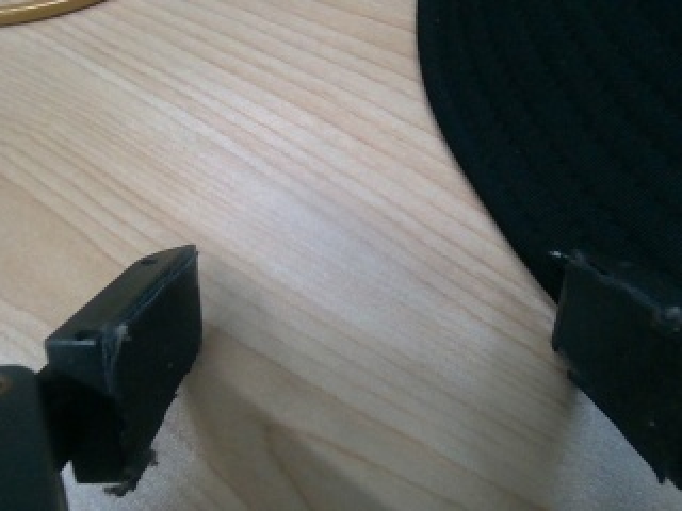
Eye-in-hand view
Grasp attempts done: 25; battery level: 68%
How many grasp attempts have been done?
25 grasp attempts
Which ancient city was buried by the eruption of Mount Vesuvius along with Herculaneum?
Pompeii
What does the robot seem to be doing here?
Reaching over a tabletop with an open gripper
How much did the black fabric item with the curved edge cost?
I can't tell its price from a photo.
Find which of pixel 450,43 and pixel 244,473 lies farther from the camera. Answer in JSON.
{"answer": "pixel 450,43"}
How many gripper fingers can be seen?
There are two gripper fingers in view.
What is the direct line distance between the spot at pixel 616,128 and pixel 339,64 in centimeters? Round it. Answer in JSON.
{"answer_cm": 8}
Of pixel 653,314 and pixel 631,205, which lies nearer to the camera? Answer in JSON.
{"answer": "pixel 653,314"}
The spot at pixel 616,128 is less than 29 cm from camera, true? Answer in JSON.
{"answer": true}
